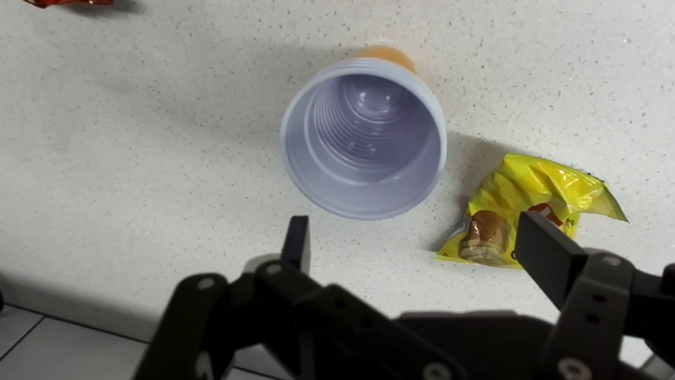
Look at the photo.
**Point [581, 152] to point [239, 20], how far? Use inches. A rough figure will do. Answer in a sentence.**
distance from point [581, 152] to point [239, 20] is roughly 12 in

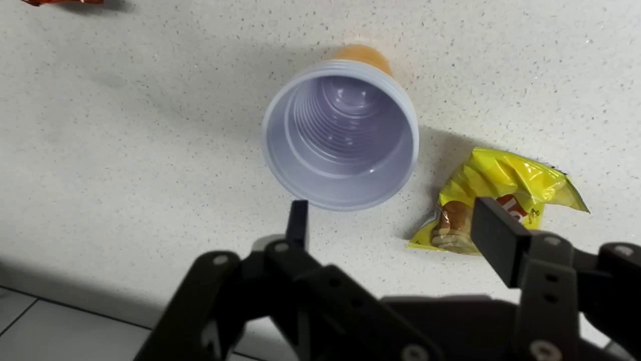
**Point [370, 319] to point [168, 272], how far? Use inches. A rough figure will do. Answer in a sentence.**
distance from point [370, 319] to point [168, 272] is roughly 19 in

